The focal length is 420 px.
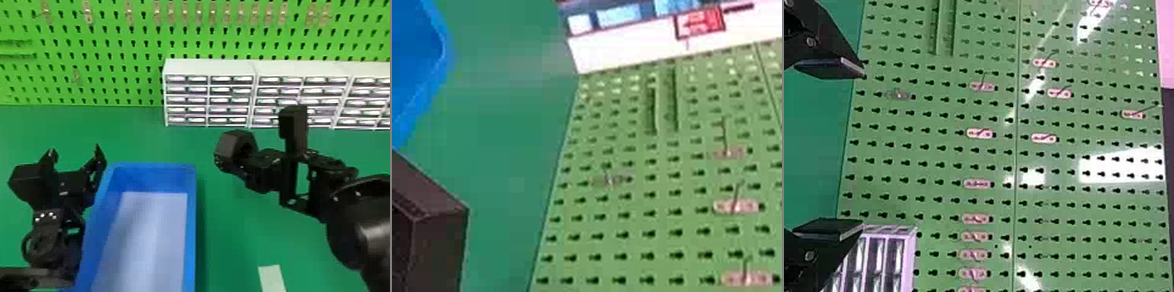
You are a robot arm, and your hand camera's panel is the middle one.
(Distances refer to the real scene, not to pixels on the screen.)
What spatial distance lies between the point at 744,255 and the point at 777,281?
0.062 metres

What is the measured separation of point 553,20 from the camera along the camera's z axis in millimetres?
1141

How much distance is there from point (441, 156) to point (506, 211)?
0.201 m

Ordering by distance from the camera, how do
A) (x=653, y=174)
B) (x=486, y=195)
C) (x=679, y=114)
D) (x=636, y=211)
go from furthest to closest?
(x=679, y=114), (x=653, y=174), (x=636, y=211), (x=486, y=195)

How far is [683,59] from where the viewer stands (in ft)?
4.028

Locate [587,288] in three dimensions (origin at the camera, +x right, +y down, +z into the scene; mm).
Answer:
(1, 262, 759)

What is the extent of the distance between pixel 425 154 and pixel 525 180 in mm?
311

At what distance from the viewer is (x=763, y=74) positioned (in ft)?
3.539

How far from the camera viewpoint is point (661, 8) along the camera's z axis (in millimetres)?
3651

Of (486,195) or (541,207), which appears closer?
(486,195)

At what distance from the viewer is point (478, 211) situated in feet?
2.128

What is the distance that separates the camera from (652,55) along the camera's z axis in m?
1.471

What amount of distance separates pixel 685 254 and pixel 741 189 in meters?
0.181

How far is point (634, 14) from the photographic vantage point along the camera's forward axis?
3.669 metres

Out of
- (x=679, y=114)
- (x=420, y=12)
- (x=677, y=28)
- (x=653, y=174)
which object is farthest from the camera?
(x=677, y=28)

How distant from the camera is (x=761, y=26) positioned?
1.416m

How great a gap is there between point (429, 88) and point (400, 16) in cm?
7.8

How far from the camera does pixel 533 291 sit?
0.781 m

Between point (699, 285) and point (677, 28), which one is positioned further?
point (677, 28)

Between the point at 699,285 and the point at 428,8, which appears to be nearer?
the point at 428,8

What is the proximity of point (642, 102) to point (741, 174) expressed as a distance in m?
0.356

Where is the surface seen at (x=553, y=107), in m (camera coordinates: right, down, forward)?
(-0.087, -0.093, 1.046)

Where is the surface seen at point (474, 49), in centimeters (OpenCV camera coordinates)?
(-19.1, -16.3, 70.6)
